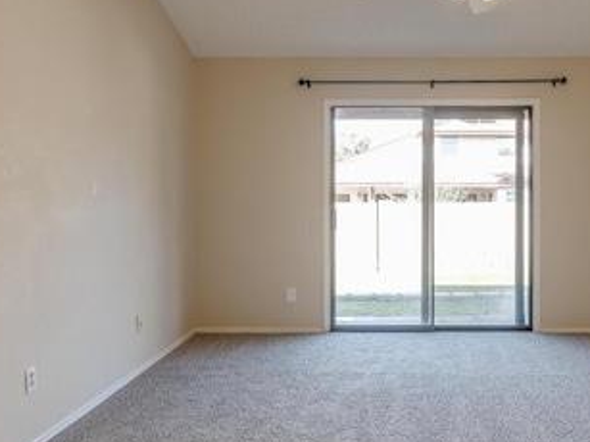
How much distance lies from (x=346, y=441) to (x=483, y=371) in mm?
1408

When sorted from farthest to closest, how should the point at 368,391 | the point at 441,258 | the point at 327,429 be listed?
1. the point at 441,258
2. the point at 368,391
3. the point at 327,429

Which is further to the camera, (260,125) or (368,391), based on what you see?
(260,125)

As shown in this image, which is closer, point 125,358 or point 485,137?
point 125,358

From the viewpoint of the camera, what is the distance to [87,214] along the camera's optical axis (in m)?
3.21

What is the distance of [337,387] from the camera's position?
3486mm

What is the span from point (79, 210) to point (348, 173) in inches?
97.9

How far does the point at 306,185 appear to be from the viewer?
16.3 feet

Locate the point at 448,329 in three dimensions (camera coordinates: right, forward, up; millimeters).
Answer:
(1340, 4934, -934)

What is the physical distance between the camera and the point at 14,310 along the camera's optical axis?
2608 mm

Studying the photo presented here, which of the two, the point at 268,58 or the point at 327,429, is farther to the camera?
the point at 268,58

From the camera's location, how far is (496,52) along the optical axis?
4.64 meters

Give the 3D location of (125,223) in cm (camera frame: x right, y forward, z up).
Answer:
(-99, 370, -1)

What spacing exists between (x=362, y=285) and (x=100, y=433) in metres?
2.71

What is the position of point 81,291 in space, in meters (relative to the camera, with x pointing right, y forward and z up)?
(-1.06, 3.15, -0.35)

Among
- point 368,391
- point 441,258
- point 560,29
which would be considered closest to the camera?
point 368,391

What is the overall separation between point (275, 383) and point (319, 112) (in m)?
2.34

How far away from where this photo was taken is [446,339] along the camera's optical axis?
183 inches

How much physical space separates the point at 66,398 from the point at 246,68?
3017mm

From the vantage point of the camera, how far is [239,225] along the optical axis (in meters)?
5.08

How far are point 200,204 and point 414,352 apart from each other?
2175 millimetres

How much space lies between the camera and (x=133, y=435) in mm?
2866

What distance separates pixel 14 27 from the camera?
8.42ft
